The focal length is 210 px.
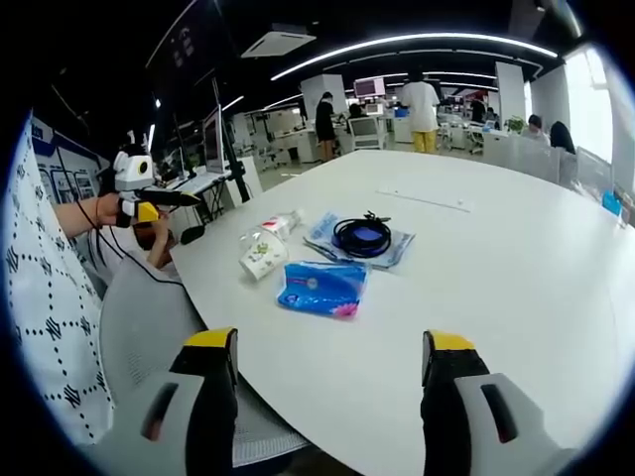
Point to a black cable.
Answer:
(362, 236)

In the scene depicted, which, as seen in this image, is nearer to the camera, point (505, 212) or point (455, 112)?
point (505, 212)

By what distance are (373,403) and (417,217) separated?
410mm

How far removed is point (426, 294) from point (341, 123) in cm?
379.8

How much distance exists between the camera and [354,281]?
305 millimetres

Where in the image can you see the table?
(516, 288)

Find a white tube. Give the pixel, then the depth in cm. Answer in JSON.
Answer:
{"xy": [263, 253], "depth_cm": 36.8}

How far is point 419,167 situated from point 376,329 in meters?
0.759

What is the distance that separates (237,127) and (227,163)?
5.206 meters

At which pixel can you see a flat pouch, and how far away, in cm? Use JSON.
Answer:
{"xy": [392, 250], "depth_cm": 37.3}

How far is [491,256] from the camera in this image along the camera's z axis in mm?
311

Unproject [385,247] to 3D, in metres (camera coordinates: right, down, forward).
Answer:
(0.112, 0.011, 0.386)

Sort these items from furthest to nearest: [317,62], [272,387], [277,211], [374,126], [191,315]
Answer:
[317,62] → [374,126] → [277,211] → [191,315] → [272,387]

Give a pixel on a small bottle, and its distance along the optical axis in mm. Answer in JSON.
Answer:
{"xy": [283, 225], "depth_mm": 464}

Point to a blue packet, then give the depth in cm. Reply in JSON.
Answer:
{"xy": [322, 288], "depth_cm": 32.3}

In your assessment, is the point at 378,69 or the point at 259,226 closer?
the point at 259,226

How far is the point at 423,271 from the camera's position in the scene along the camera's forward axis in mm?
328

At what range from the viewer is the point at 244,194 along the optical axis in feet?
2.829

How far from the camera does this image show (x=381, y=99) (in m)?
3.053

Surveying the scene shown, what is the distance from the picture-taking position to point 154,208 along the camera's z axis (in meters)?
0.238

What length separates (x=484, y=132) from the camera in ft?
6.343

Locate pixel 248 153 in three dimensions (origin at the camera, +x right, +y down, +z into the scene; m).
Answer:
(-1.997, -2.265, 4.766)

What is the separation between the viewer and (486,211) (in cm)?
43.3
